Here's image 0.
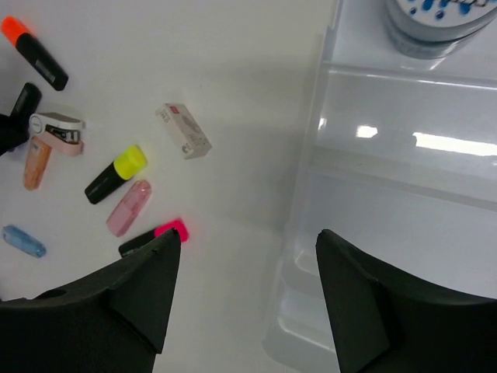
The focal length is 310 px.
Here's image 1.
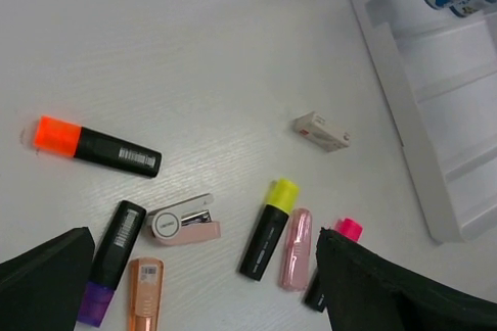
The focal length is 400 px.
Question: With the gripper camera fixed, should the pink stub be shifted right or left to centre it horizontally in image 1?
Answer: Left

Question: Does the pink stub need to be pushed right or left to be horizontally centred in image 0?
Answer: Right

